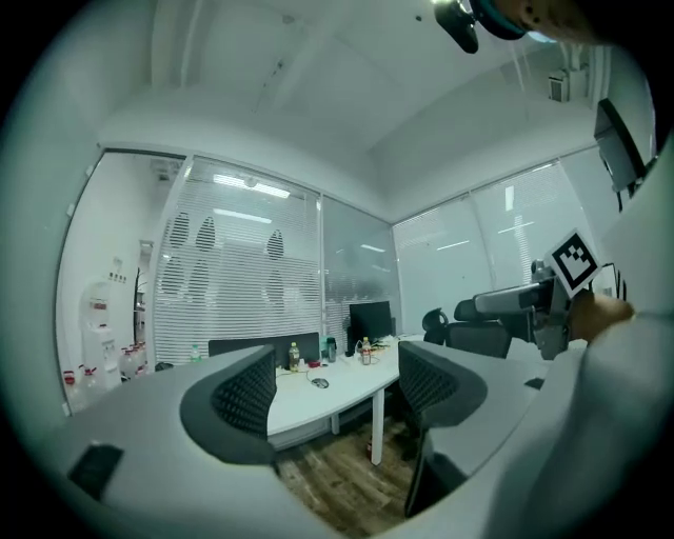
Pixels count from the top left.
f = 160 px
(1) Find the real distance, not the image one, between the mouse at pixel [318, 384] and the surface at [311, 151]. No need to be exact.
Solution: 2.2 m.
(2) Is it the mouse at pixel [318, 384] or the surface at [311, 151] that's closer to the camera?
Solution: The mouse at pixel [318, 384].
(3) Which one's nearer, the surface at [300, 256] or the surface at [479, 323]?
Solution: The surface at [479, 323].
(4) What distance is the surface at [474, 207] from the camera at? No need to be exact.
Solution: 1.4 m.
(5) For the surface at [422, 263] and the surface at [297, 340], which is farther from the camera?
Solution: The surface at [422, 263].
(6) Measure the straight-line distance from the surface at [422, 263] to the surface at [297, 340]. No need to be exact.
Solution: 1.7 m.
(7) How far would I have to move to get from the surface at [479, 323] to the surface at [455, 150] in a straight line? No need to be exact.
Solution: 2.1 m.
(8) depth of the surface at [455, 150]
No need to be exact.
Solution: 1.5 m.
